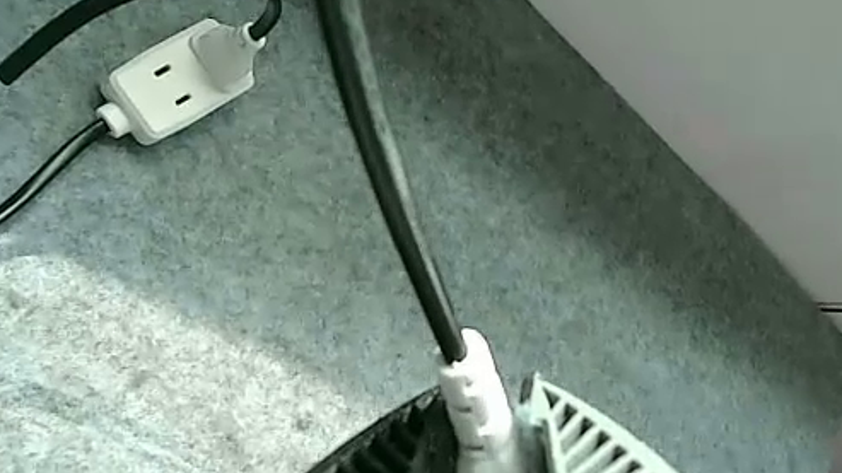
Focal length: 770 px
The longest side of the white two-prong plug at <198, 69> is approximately 0.063 m.
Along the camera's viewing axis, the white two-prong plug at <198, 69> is 0.297 m out.
